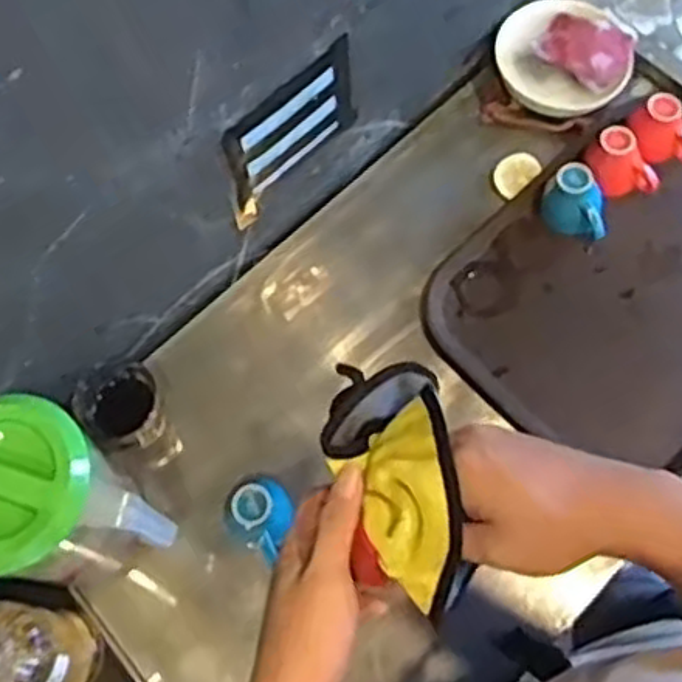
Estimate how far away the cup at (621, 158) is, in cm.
94.6
